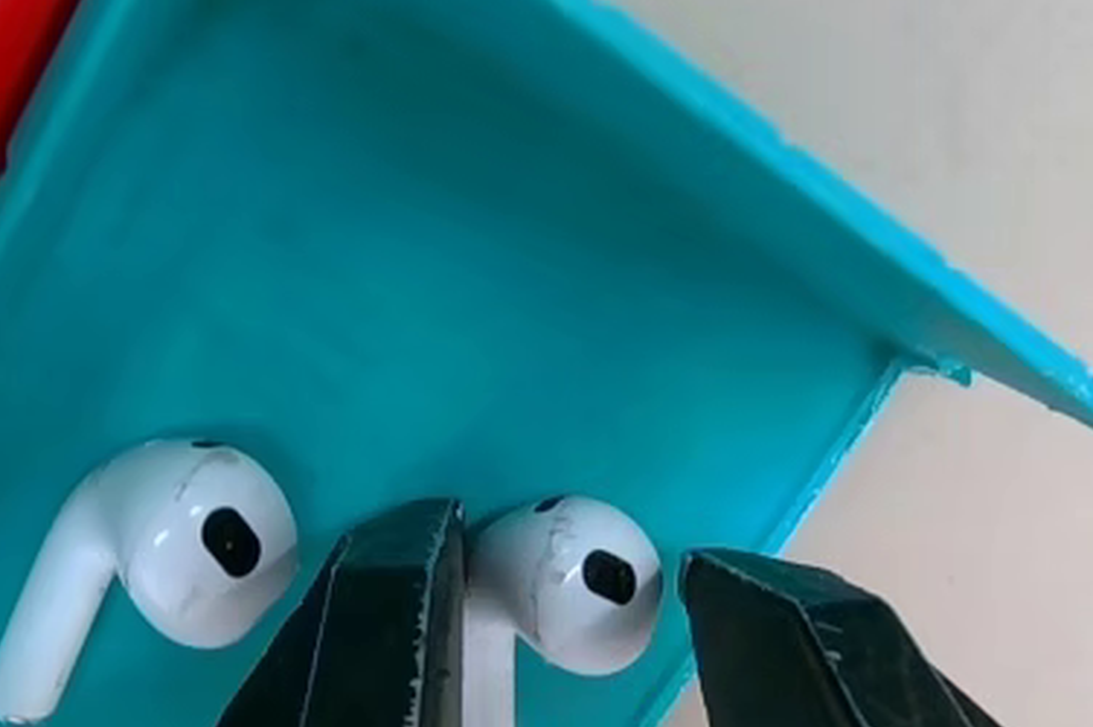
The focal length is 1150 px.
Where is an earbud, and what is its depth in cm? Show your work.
Position in the image: (190, 521)
Opposite edges: (14, 613), (286, 504)
Span in pixels = √((286 - 14)² + (613 - 504)²) = 293 px
Physical span ≈ 2.4 cm
Distance = focal length · physical span / span in pixels = 1150 · 2.4 / 293 = 9.4 cm
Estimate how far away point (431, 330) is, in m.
0.102
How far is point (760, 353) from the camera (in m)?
0.109
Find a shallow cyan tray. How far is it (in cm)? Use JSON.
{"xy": [359, 207], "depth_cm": 9.5}
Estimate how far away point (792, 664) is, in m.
0.077
